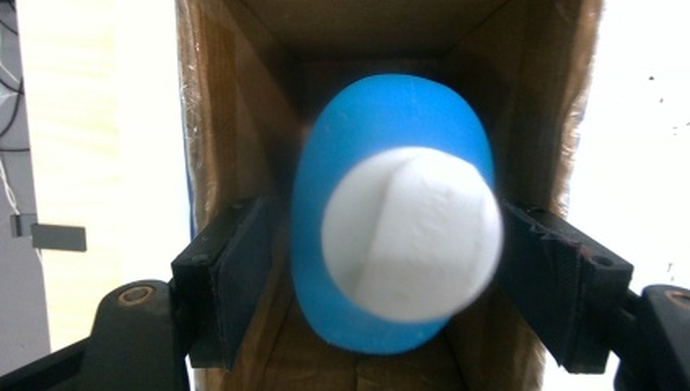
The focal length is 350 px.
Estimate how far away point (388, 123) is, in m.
0.075
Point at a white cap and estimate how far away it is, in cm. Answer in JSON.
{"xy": [412, 232], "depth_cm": 6.3}
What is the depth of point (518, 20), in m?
0.111
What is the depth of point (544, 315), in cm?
7.3
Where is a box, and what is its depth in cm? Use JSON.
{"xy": [274, 52], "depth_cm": 15.8}
